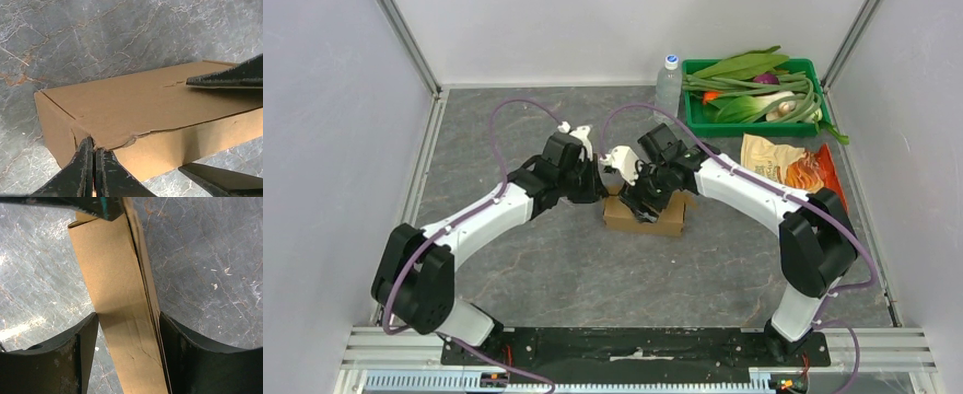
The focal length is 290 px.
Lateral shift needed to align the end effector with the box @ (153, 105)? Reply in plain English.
Laterally, the box @ (153, 105) lies away from the gripper tips by 1.5 inches right.
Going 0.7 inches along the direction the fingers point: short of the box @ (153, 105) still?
yes
